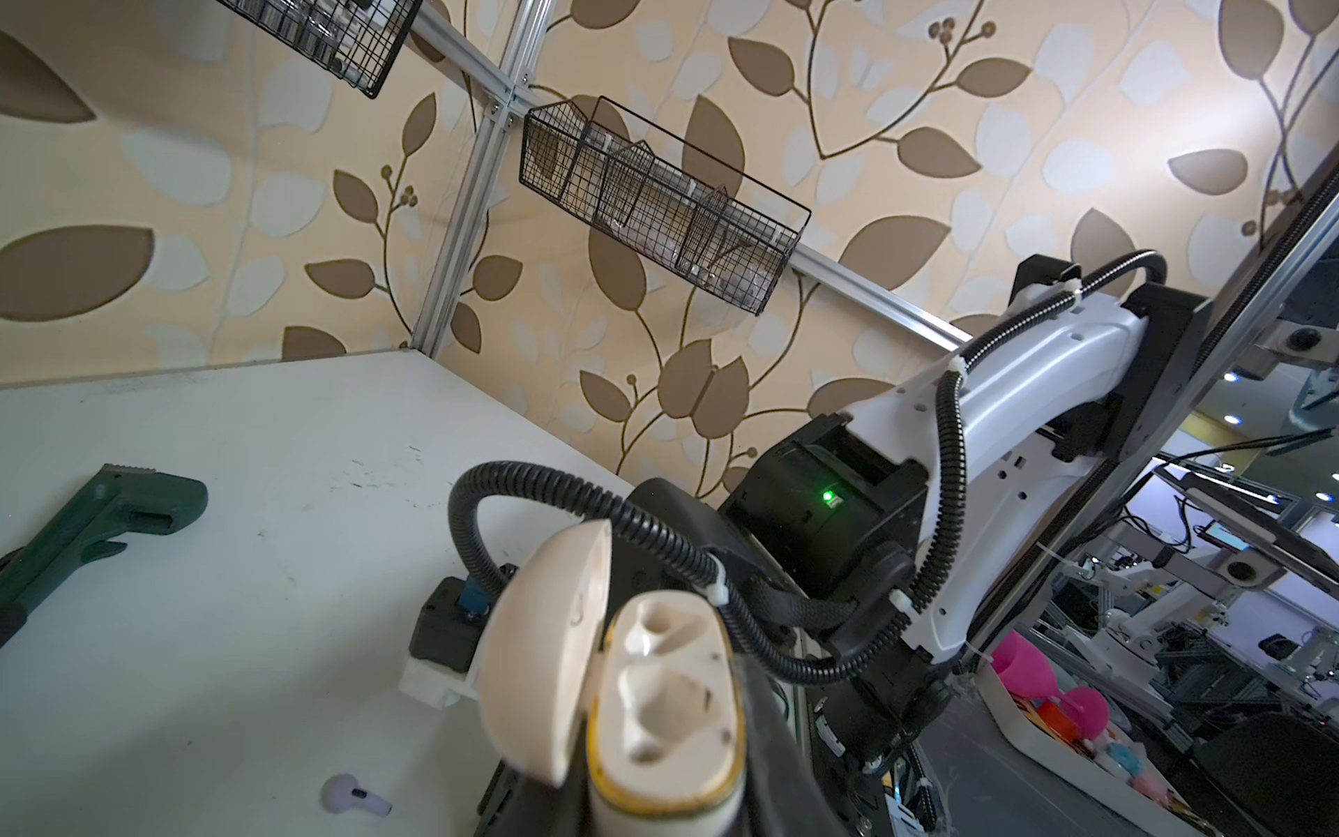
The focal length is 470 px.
Q1. Looking at the picture, what's the actual width of the lid @ x=541, y=635? I need it in meters.
A1. 0.017 m

Q2. In terms of depth, which comes first from the camera: the lilac earbud @ x=341, y=794 or the lid @ x=541, y=635?
A. the lid B. the lilac earbud
A2. A

